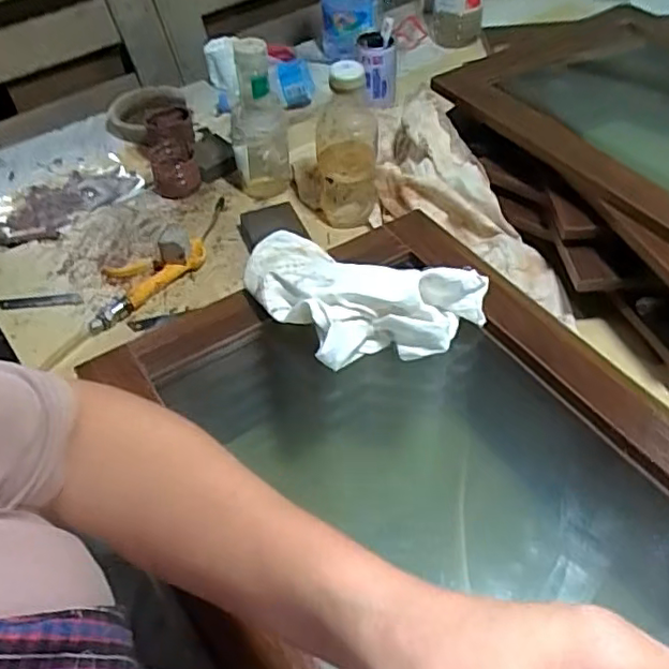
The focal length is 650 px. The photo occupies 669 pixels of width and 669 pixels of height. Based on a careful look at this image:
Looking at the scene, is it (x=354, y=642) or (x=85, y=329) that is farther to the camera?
(x=85, y=329)

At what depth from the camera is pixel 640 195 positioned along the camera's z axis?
63.0cm

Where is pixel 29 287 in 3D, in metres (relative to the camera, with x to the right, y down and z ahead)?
(-0.378, -0.058, 0.811)

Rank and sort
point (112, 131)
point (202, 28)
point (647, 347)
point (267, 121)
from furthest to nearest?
1. point (202, 28)
2. point (112, 131)
3. point (267, 121)
4. point (647, 347)

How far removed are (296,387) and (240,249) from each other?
1.033 ft

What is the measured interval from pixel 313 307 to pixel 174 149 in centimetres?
51.8

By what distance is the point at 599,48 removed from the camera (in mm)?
825

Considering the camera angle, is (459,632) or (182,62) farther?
(182,62)

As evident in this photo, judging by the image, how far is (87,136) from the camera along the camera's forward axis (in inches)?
42.01

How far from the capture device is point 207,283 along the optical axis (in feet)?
2.648

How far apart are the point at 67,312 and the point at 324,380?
389mm

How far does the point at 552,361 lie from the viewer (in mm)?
525

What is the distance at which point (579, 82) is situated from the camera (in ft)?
2.906

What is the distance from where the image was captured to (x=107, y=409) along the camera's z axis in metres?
0.356

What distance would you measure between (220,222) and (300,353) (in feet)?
1.302

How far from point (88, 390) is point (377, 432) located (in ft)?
1.010

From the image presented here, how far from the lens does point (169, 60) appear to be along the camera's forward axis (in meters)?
1.474

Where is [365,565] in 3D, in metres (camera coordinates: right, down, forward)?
(0.012, 0.090, 0.254)

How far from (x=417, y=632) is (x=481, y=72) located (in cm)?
75.3

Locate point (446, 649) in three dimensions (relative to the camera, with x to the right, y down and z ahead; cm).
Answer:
(3.7, 10.3, 21.4)

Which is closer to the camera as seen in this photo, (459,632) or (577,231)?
(459,632)

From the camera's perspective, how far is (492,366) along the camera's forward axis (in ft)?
1.827

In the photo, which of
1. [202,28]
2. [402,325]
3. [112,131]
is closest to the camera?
[402,325]
